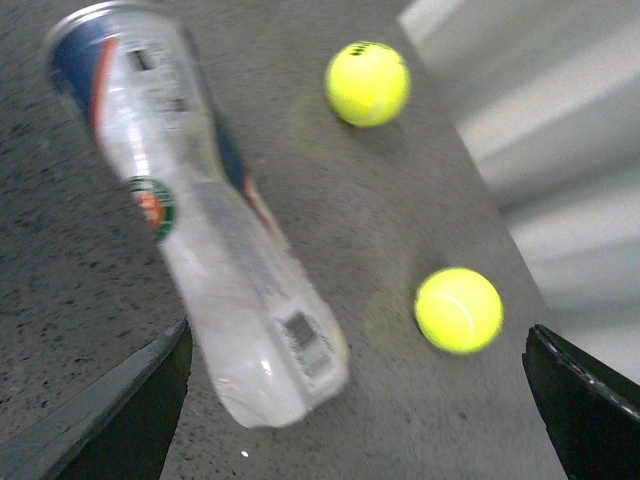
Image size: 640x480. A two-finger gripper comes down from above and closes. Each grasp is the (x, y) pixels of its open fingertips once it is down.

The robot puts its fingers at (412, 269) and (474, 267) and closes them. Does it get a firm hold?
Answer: No

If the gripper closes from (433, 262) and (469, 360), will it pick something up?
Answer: Yes

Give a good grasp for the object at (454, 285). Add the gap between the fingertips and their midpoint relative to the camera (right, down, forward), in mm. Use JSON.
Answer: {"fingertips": [[436, 262], [470, 359]], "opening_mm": 81, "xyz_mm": [107, 53, 320]}

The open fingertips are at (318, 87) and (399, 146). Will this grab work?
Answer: No

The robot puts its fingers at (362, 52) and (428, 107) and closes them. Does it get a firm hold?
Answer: No

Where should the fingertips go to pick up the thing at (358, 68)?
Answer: [[325, 60], [402, 118]]

